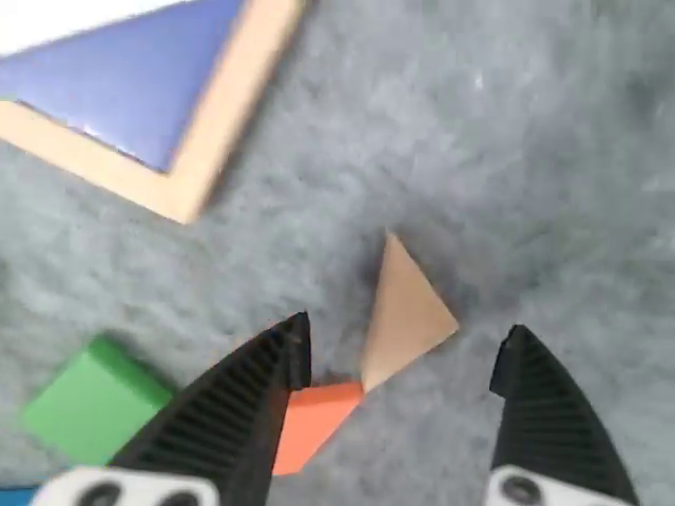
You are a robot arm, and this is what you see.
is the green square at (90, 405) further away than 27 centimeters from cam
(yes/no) no
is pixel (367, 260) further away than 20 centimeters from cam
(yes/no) no
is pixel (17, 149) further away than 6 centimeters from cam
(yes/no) yes
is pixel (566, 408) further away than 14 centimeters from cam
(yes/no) no
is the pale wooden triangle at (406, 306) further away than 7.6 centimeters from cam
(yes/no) yes
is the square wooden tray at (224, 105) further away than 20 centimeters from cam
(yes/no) no
